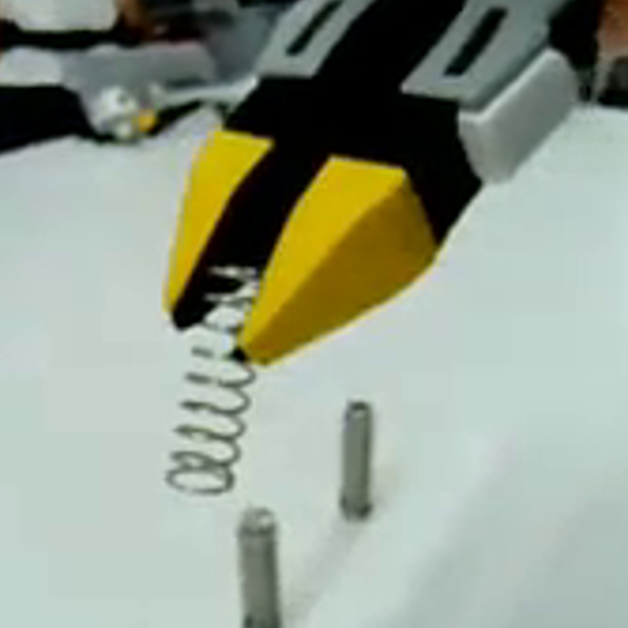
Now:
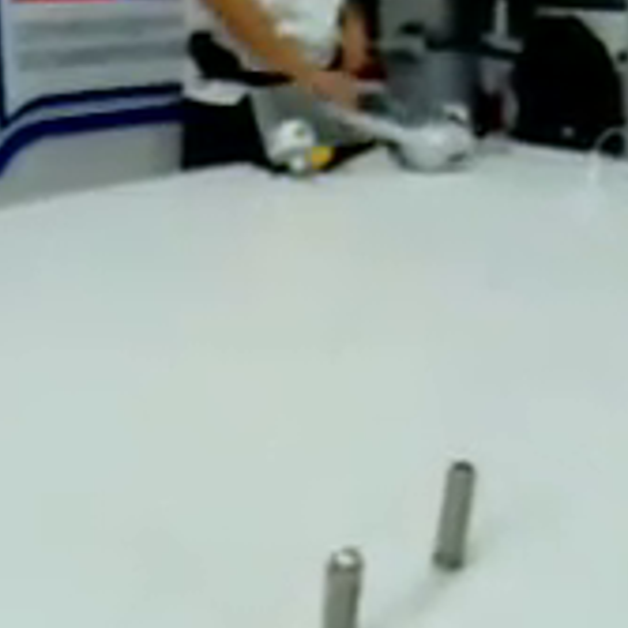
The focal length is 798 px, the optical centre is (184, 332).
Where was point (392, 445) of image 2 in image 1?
[270, 398]
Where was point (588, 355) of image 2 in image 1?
[451, 283]
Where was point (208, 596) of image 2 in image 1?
[110, 582]
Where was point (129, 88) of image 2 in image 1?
out of view
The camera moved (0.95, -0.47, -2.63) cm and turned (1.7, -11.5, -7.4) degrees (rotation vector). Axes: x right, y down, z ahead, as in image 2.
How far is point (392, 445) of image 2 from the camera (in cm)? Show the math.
Match in image 1: (270, 398)
Lens distortion: too large to triangulate
Depth ≈ 49.4 cm
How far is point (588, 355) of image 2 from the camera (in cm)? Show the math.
Match in image 1: (451, 283)
Lens distortion: too large to triangulate
Depth ≈ 60.9 cm
